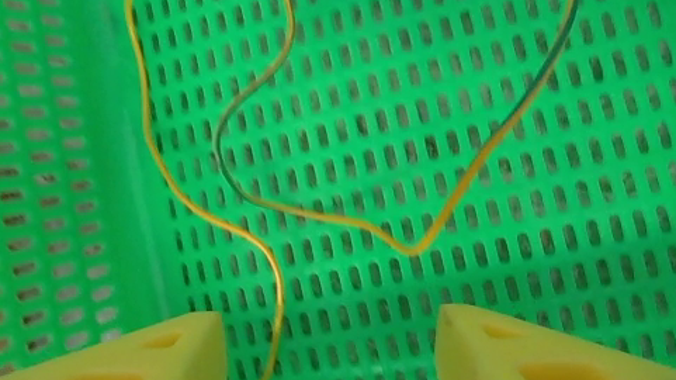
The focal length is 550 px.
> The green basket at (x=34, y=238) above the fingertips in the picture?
yes
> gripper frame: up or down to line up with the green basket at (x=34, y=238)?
down
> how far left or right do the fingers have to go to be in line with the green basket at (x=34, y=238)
left 86 millimetres
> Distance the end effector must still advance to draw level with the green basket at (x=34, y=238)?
61 millimetres
